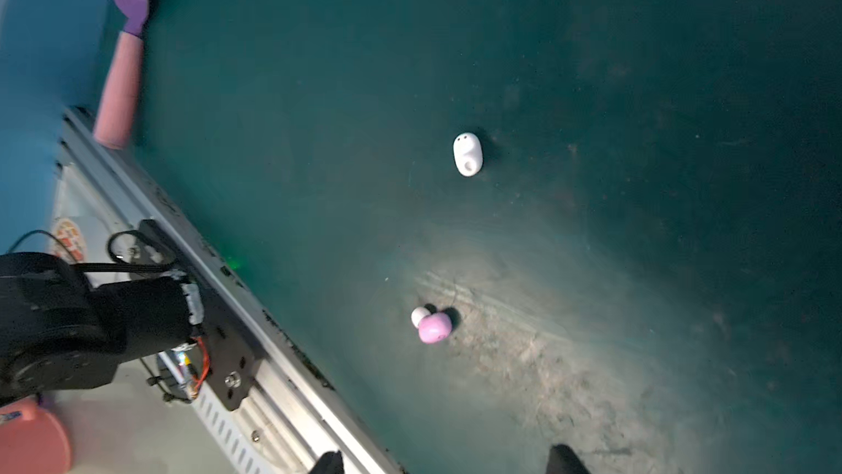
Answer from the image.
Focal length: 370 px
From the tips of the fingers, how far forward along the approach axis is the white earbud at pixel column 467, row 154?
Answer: 0.145 m.
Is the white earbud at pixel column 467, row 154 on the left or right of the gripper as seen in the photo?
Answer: Right.
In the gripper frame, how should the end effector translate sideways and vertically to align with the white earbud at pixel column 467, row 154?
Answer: Right 0.021 m, up 0.041 m.
